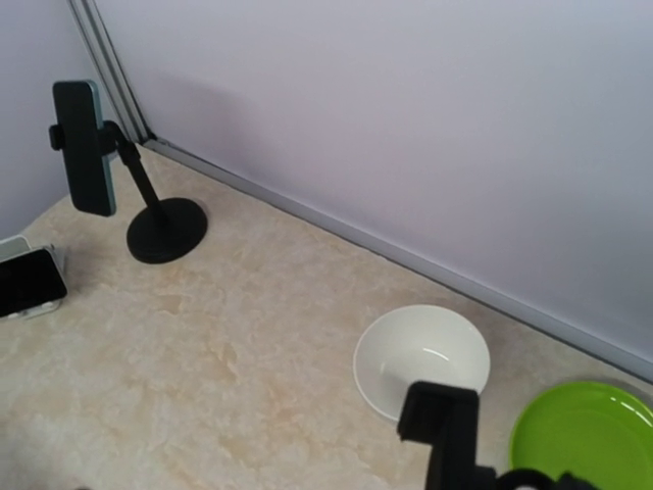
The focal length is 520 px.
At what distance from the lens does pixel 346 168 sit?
0.61 meters

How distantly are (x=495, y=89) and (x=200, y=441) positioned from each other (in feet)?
1.38

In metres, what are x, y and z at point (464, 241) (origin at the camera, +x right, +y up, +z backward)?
(0.156, 0.004, -0.556)

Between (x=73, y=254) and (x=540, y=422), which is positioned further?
(x=73, y=254)

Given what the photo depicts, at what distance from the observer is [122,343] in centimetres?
57.9

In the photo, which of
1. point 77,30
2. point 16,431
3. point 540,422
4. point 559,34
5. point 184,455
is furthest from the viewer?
point 77,30

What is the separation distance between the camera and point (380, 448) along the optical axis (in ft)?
1.50

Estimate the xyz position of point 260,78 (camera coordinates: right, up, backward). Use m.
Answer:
(-0.072, 0.196, -0.593)

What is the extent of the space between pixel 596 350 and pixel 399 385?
21.6 centimetres

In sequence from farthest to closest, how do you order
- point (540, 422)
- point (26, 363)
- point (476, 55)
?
point (26, 363) > point (540, 422) > point (476, 55)

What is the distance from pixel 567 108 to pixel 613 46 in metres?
0.06

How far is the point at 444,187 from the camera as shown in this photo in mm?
522

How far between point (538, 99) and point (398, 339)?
24.7cm

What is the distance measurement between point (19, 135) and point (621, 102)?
802 mm

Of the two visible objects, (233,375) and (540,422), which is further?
(233,375)

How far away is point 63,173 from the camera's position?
83.0 centimetres

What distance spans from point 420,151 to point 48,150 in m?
0.62

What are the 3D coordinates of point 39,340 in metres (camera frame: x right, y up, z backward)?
(-0.354, -0.119, -0.599)

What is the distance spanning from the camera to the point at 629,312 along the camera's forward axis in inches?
18.18

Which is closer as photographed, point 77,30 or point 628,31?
point 628,31

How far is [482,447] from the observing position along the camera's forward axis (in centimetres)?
44.3

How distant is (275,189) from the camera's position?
2.442ft

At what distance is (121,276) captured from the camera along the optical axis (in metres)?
0.65
